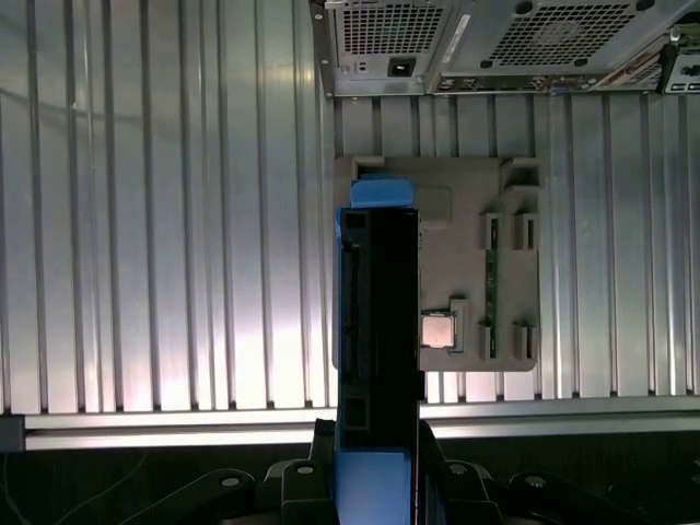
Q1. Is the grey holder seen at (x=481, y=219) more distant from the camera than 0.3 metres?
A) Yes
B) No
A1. A

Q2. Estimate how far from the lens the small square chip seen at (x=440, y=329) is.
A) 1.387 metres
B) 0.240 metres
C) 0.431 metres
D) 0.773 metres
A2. C

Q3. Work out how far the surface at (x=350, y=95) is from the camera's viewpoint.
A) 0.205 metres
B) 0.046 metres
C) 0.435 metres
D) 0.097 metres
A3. C

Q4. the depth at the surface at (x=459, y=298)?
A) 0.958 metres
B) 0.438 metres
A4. B

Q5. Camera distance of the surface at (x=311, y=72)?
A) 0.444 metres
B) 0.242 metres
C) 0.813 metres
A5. A

